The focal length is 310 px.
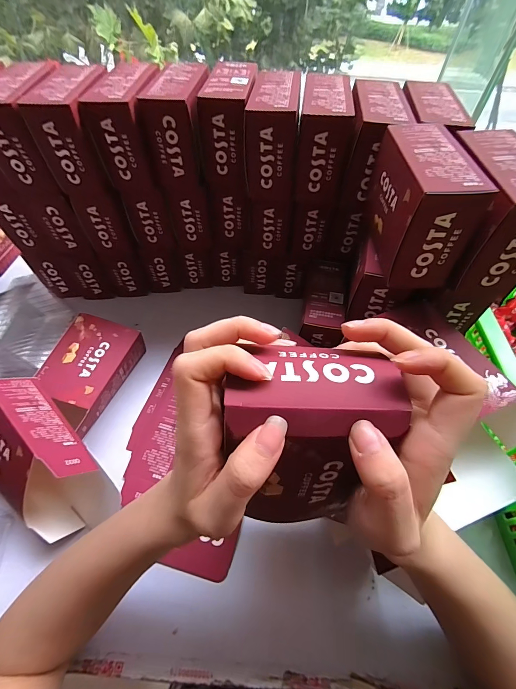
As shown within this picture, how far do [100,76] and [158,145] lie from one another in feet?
0.323

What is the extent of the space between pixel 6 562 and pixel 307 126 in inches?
20.94

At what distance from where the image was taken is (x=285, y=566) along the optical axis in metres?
0.314

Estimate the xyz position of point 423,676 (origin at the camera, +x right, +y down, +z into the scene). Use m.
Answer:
(0.147, 0.294, 0.270)

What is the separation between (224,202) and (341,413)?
35.4cm

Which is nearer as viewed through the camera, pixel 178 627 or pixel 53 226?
pixel 178 627

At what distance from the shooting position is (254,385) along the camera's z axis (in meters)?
0.148

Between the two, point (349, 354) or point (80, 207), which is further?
point (80, 207)

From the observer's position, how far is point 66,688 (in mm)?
869

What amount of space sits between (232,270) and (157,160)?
0.633 feet

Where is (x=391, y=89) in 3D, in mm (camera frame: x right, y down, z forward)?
(149, -285, 341)

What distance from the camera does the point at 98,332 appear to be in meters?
0.403

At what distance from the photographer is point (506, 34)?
2.078 ft

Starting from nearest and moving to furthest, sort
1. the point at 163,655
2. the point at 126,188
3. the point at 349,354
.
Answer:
the point at 349,354 < the point at 163,655 < the point at 126,188

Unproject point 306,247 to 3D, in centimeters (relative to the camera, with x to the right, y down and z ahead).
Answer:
(6.9, -13.9, 43.4)

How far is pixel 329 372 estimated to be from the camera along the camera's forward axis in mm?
156

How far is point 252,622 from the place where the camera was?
28.8cm

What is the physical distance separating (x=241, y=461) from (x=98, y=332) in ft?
1.128

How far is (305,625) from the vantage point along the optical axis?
0.289 m

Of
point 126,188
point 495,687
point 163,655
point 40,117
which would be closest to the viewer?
point 495,687

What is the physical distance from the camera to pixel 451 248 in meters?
0.247

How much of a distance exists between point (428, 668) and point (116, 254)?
57.6 centimetres

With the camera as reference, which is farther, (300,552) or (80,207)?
(80,207)
